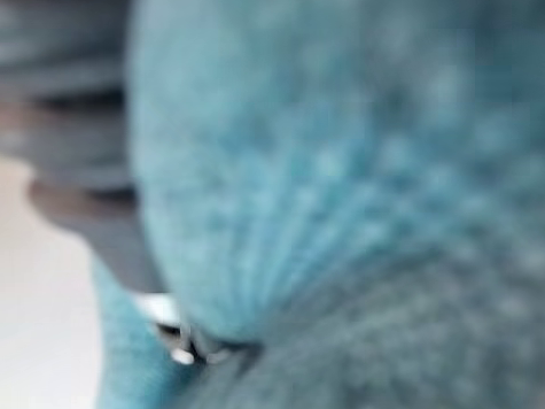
**Question:** How far does the surface at (224, 332) lie from the point of view of this shot?
**Answer:** 71 millimeters

**Question:** Tell me which of the surface at (86, 188) and the point at pixel (407, 244) is more distant from the lens.
**Answer:** the surface at (86, 188)

**Question:** How far away does the surface at (130, 28) sit from the point where this was shot?
**Answer:** 52 millimeters

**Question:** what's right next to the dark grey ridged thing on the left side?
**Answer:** A big bulging piece of teal textured fabric is just to the right of it.

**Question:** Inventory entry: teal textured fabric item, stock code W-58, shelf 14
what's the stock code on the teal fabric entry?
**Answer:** The stock code is W-58.

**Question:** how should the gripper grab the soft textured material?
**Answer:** Gently pinch a fold, don't yank

**Question:** Is the surface at (244, 362) nearer to the camera than the surface at (235, 199), or the other way round?
**Answer:** the surface at (235, 199)

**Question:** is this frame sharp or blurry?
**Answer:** It's blurry all over, with little fine detail visible.

